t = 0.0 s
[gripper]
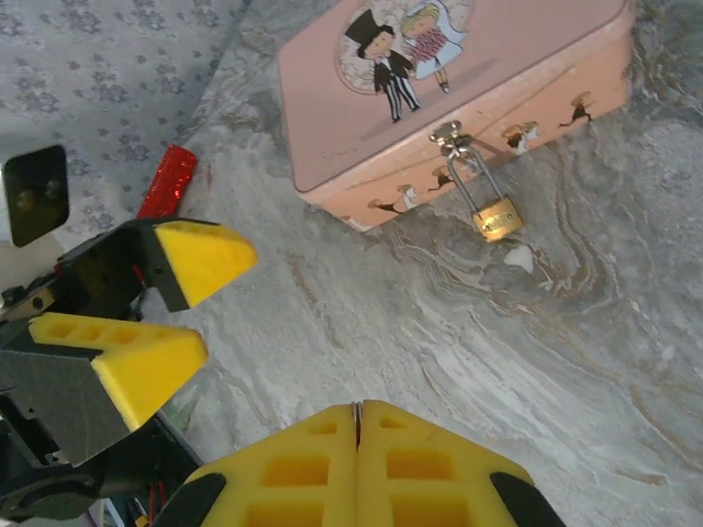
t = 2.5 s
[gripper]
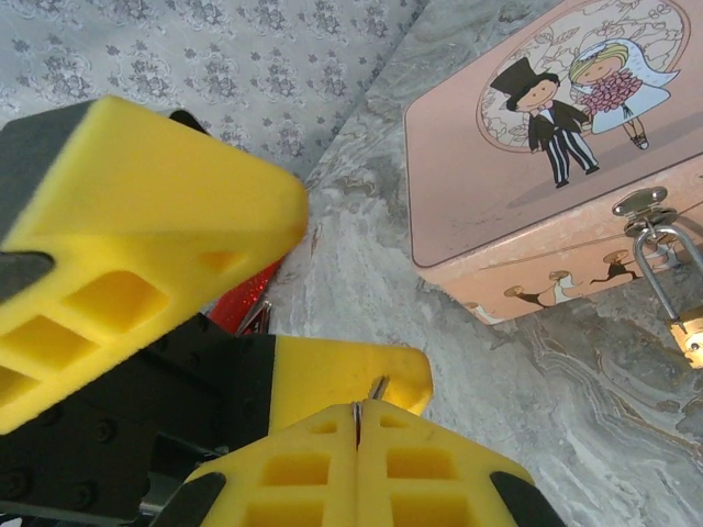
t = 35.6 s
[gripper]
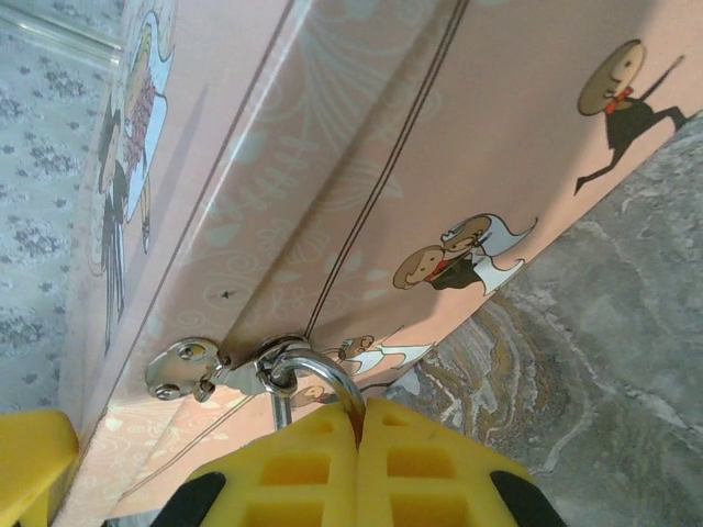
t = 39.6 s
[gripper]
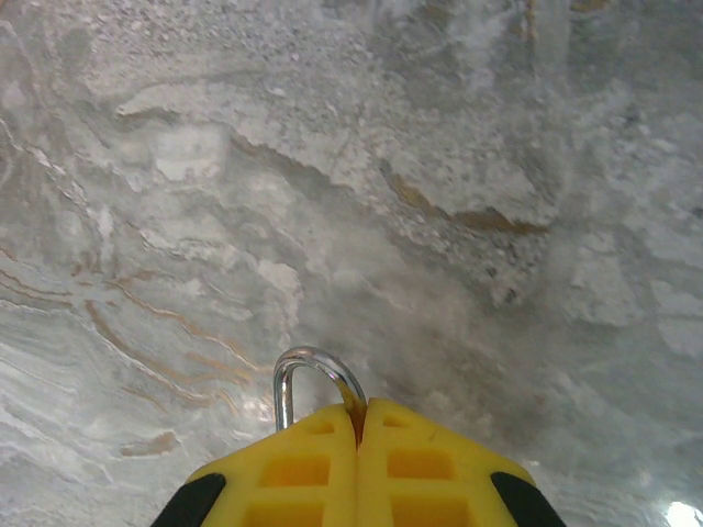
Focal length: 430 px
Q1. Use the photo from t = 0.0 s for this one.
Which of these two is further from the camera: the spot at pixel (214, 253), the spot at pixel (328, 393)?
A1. the spot at pixel (328, 393)

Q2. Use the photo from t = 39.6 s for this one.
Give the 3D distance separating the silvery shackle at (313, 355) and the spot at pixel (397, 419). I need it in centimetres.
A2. 3.4cm

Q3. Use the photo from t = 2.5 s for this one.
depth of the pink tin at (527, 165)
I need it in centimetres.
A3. 24.3cm

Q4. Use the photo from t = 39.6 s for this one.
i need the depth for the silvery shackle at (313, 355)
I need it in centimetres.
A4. 10.9cm

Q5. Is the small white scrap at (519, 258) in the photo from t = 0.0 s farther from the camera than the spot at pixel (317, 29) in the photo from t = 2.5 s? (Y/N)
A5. N

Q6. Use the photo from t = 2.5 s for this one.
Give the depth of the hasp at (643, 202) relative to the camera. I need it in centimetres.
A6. 19.9cm

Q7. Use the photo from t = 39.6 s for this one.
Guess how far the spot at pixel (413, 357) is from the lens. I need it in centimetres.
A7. 10.5cm

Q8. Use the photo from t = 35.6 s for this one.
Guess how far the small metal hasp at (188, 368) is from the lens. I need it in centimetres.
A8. 8.5cm

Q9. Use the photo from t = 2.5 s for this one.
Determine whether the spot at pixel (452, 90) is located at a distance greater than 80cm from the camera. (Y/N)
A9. N

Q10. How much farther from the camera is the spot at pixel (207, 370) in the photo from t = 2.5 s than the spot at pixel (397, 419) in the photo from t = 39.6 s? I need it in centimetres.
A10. 6.7cm

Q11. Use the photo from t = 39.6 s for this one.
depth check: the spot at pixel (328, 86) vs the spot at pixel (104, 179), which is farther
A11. the spot at pixel (104, 179)

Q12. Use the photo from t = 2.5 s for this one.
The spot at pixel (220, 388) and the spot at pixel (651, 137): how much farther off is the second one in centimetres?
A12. 4.7cm

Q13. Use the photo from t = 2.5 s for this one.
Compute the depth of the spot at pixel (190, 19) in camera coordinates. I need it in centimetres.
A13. 52.8cm

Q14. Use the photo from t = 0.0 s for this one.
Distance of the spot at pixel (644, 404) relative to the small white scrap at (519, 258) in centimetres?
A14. 11.8cm

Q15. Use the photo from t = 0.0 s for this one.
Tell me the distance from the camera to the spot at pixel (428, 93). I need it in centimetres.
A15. 29.1cm

